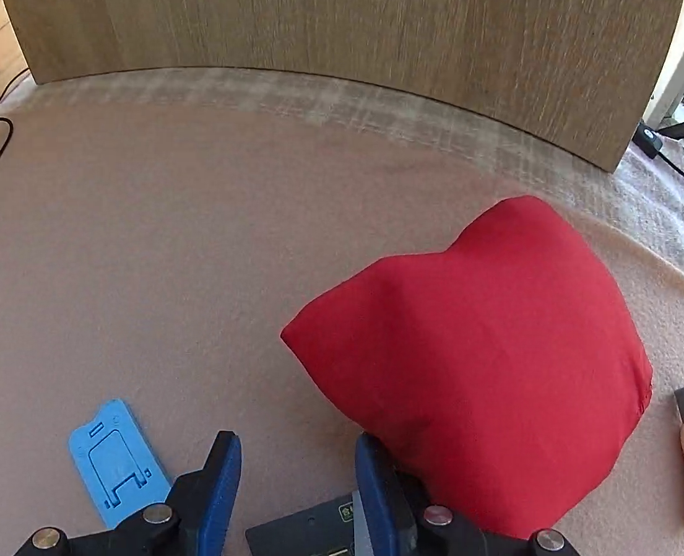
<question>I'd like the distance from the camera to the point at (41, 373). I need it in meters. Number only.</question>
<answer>0.141</answer>
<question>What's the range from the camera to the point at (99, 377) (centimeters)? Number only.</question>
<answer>14.0</answer>
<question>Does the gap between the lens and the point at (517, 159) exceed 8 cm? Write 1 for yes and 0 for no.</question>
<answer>1</answer>
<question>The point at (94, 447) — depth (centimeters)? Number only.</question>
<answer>12.0</answer>
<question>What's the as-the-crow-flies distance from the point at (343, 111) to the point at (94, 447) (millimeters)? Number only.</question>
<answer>214</answer>
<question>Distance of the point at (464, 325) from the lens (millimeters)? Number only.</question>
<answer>90</answer>
